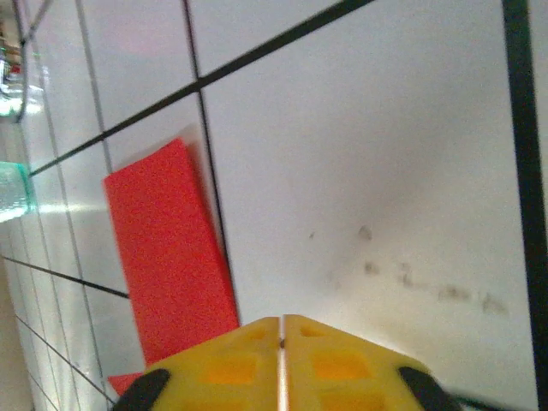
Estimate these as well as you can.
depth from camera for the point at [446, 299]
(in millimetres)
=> approx. 80 mm
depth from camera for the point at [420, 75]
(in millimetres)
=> approx. 76 mm
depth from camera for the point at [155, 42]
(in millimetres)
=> approx. 146 mm
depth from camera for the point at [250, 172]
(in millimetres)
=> approx. 119 mm
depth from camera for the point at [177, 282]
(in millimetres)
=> approx. 164 mm
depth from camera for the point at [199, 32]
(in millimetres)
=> approx. 125 mm
